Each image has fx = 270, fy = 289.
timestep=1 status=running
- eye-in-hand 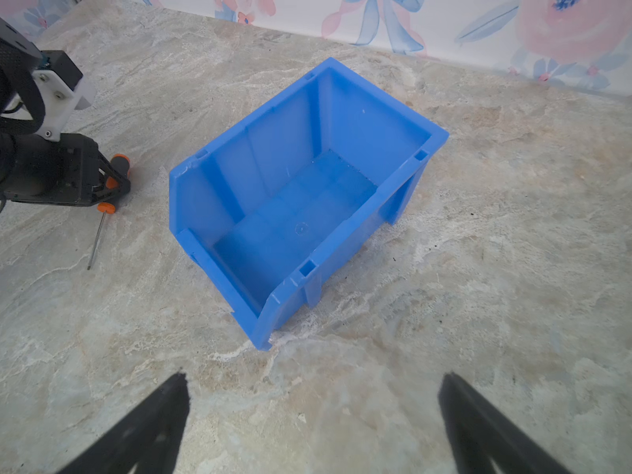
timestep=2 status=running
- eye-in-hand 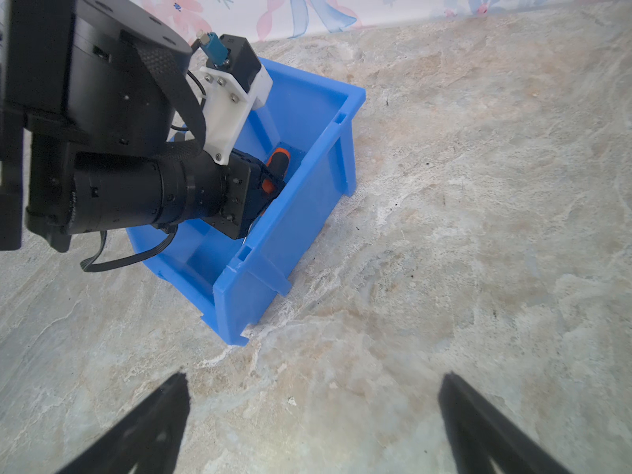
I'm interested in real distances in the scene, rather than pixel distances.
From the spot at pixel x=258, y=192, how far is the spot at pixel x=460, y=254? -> 0.212 m
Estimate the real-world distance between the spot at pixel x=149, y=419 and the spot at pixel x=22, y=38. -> 0.146 m
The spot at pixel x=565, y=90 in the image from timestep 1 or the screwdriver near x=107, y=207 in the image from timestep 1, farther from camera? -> the spot at pixel x=565, y=90 in the image from timestep 1
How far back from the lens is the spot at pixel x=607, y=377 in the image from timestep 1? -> 0.254 m
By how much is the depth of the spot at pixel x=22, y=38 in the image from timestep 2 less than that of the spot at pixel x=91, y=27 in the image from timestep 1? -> 0.431 m
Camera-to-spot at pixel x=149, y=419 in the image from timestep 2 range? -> 0.072 m
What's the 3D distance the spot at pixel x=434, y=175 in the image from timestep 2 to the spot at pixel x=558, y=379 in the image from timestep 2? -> 0.212 m
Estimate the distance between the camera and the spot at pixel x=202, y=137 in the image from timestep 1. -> 0.402 m
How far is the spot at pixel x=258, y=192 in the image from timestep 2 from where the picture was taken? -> 0.239 m
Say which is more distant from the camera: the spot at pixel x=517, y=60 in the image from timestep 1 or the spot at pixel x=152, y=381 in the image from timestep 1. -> the spot at pixel x=517, y=60 in the image from timestep 1
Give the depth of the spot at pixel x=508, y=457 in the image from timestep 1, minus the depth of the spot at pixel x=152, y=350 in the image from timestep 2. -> -0.244 m
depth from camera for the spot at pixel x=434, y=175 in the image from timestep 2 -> 0.316 m
